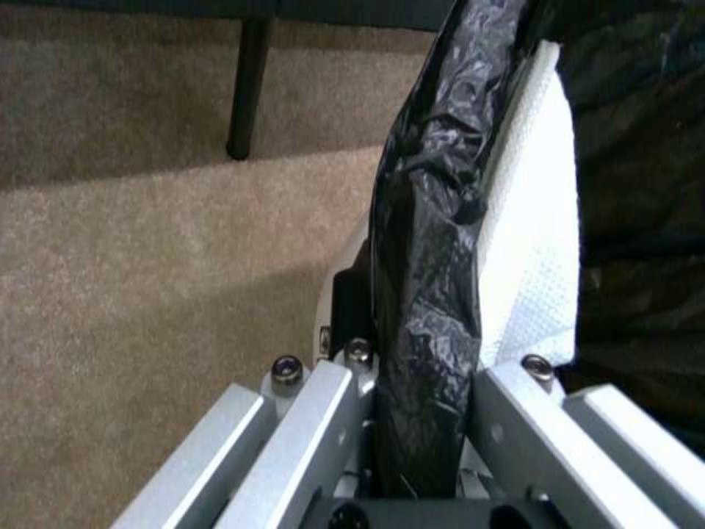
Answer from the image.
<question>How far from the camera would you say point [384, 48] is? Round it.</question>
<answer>0.58 meters.</answer>
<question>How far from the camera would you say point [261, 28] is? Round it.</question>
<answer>0.30 meters.</answer>
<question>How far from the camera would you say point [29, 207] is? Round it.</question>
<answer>0.33 meters.</answer>
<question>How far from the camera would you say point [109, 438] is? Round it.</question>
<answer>0.32 meters.</answer>
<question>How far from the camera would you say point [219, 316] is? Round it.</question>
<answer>0.38 meters.</answer>
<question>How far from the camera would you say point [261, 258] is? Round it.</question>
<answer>0.42 meters.</answer>
